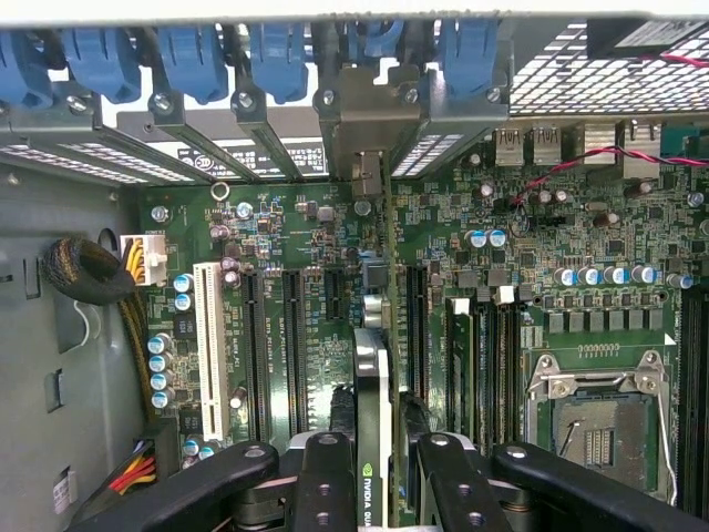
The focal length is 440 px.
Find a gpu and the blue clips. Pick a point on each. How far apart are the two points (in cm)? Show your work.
Gpu: at (373, 421), depth ≈ 14.9 cm
Blue clips: at (278, 57), depth ≈ 9.2 cm
Offset in the image plane ≈ 9.9 cm
Depth offset = 14.9 − 9.2 = 5.7 cm
Distance = √(offset in the image plane² + depth offset²) = √(9.9² + 5.7²) = 11.4 cm
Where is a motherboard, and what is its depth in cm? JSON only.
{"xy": [532, 255], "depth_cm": 22.1}
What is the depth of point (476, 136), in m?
0.129
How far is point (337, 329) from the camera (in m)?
0.221
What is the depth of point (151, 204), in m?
0.213
